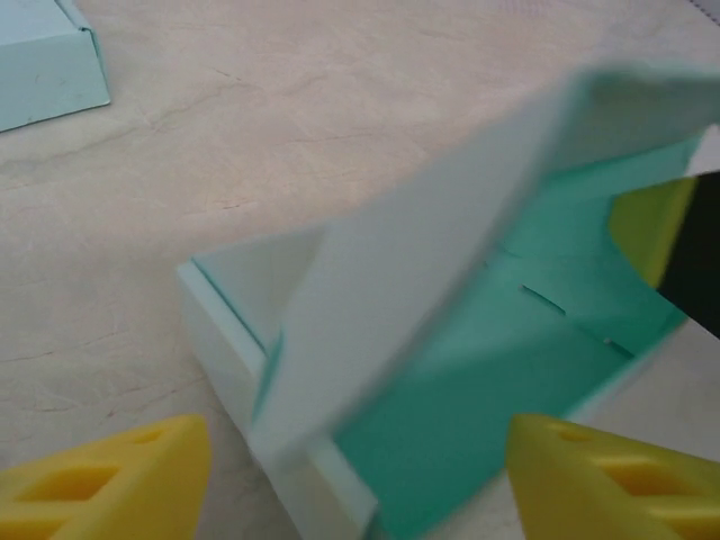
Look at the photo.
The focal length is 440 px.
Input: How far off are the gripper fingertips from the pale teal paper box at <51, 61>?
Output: About 0.24 m from the pale teal paper box at <51, 61>.
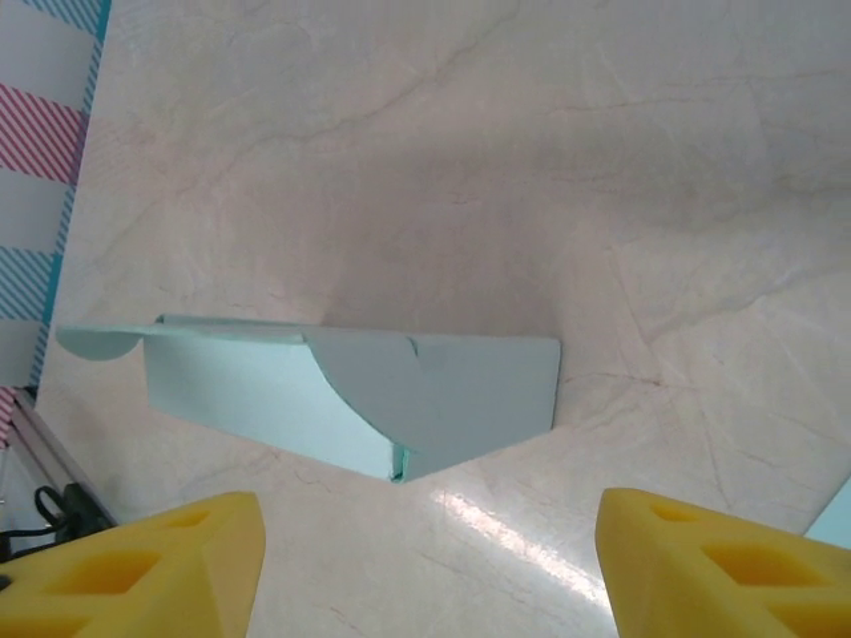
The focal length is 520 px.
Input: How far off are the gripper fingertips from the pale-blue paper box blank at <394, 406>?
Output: About 0.05 m from the pale-blue paper box blank at <394, 406>.
